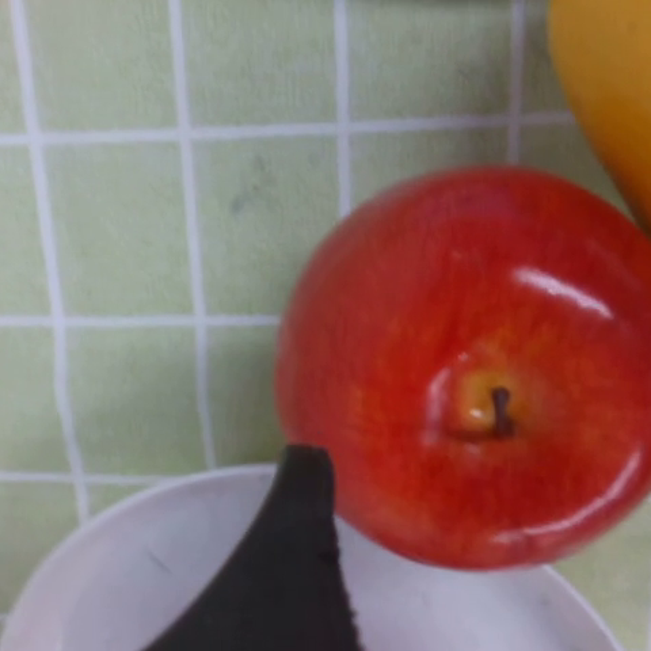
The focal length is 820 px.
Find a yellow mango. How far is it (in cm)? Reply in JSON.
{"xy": [631, 57], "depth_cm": 14.0}
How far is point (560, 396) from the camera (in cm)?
13.9
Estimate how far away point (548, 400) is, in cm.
14.0
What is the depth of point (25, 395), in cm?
24.0
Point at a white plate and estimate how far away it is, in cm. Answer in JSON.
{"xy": [128, 573], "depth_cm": 24.7}
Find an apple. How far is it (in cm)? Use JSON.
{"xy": [486, 362], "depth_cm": 14.0}
